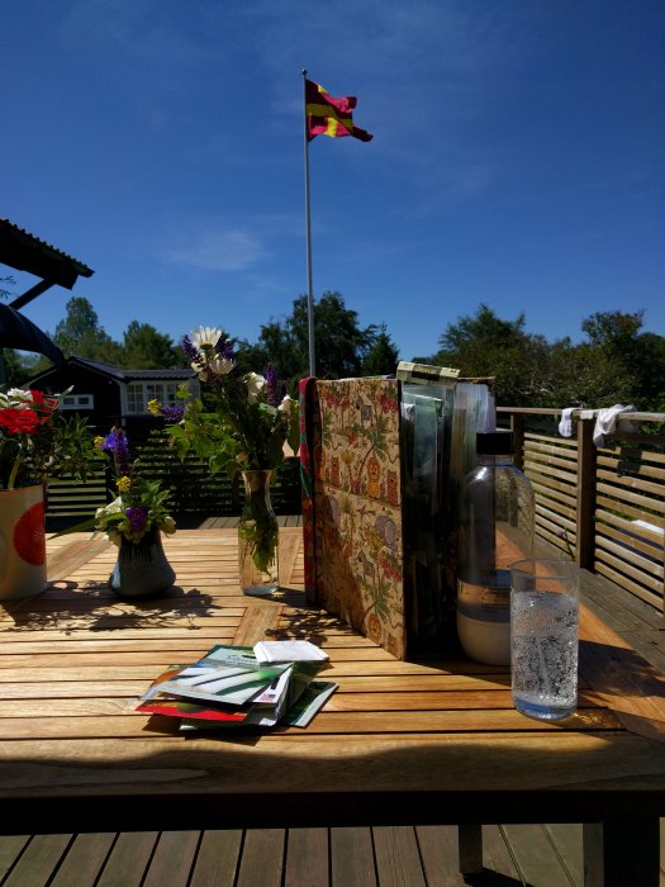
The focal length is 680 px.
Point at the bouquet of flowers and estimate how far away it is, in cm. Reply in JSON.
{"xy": [237, 436], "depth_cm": 96.7}
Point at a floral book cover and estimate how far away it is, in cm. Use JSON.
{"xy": [354, 504], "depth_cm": 82.3}
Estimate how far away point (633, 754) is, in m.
0.581
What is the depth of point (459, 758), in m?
0.578
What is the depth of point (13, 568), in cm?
99.1
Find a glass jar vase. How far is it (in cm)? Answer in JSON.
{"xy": [259, 536], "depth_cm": 97.8}
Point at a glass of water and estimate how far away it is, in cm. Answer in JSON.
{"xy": [545, 638], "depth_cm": 63.3}
